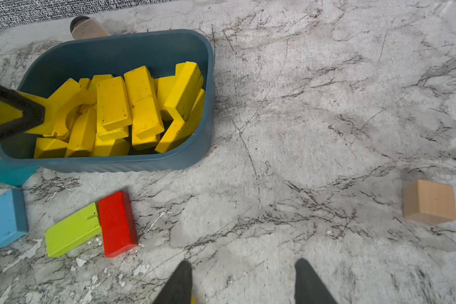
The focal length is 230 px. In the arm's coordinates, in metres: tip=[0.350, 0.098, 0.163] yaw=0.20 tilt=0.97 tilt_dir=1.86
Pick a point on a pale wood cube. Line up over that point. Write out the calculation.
Pale wood cube: at (429, 202)
Going straight down, the gripper lands at: (263, 277)
Gap right in the picture ≈ 0.154 m
Gap up in the picture ≈ 0.058 m
Picture right, in the arm's axes = (cos(yaw), sin(yaw)) = (cos(0.20), sin(0.20)) = (0.980, 0.199)
Picture up, in the arm's axes = (-sin(yaw), cos(yaw)) = (-0.199, 0.980)
Move = gap right × picture right + gap up × picture up = 0.154 × (0.980, 0.199) + 0.058 × (-0.199, 0.980) = (0.139, 0.087) m
New position = tip + move = (0.350, 0.098) + (0.139, 0.087) = (0.489, 0.185) m
Length of the move = √(0.139² + 0.087²) = 0.164 m
Lined up before moving (within 0.02 m)? 0.164 ≥ 0.02, so no
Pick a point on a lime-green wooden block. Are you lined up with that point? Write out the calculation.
Lime-green wooden block: at (78, 227)
Going straight down, the gripper lands at: (263, 277)
Gap right in the picture ≈ -0.201 m
Gap up in the picture ≈ 0.043 m
Picture right, in the arm's axes = (cos(yaw), sin(yaw)) = (cos(0.20), sin(0.20)) = (0.980, 0.199)
Picture up, in the arm's axes = (-sin(yaw), cos(yaw)) = (-0.199, 0.980)
Move = gap right × picture right + gap up × picture up = -0.201 × (0.980, 0.199) + 0.043 × (-0.199, 0.980) = (-0.206, 0.002) m
New position = tip + move = (0.350, 0.098) + (-0.206, 0.002) = (0.144, 0.100) m
Length of the move = √((-0.206)² + 0.002²) = 0.206 m
Lined up (within 0.02 m)? 0.206 ≥ 0.02, so no
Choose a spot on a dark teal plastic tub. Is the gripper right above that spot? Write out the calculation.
Dark teal plastic tub: at (76, 60)
Going straight down, the gripper lands at: (263, 277)
Gap right in the picture ≈ -0.246 m
Gap up in the picture ≈ 0.243 m
Picture right, in the arm's axes = (cos(yaw), sin(yaw)) = (cos(0.20), sin(0.20)) = (0.980, 0.199)
Picture up, in the arm's axes = (-sin(yaw), cos(yaw)) = (-0.199, 0.980)
Move = gap right × picture right + gap up × picture up = -0.246 × (0.980, 0.199) + 0.243 × (-0.199, 0.980) = (-0.289, 0.189) m
New position = tip + move = (0.350, 0.098) + (-0.289, 0.189) = (0.061, 0.287) m
Length of the move = √((-0.289)² + 0.189²) = 0.345 m
Lined up (within 0.02 m)? 0.345 ≥ 0.02, so no
